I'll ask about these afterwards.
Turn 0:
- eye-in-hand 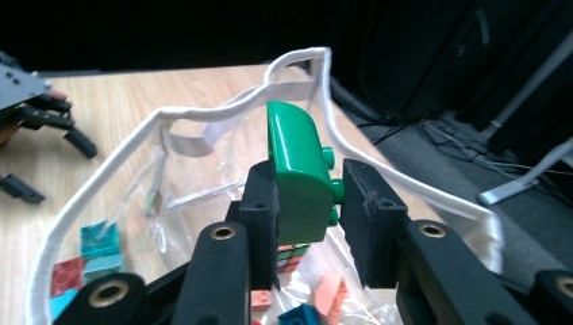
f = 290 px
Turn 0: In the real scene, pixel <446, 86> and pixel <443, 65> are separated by 9.7 in, point to point.
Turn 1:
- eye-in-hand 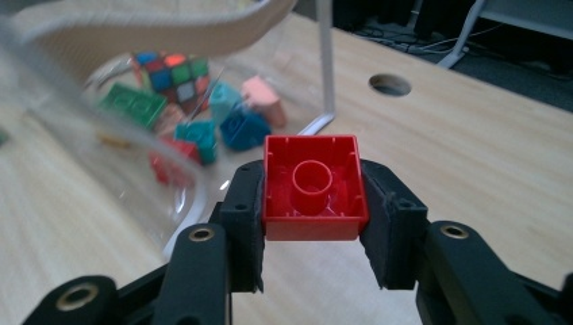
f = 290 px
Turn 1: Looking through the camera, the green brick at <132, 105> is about 9.5 in away.
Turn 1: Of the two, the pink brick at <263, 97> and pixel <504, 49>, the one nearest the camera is the pink brick at <263, 97>.
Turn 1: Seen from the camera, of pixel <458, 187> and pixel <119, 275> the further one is pixel <458, 187>.
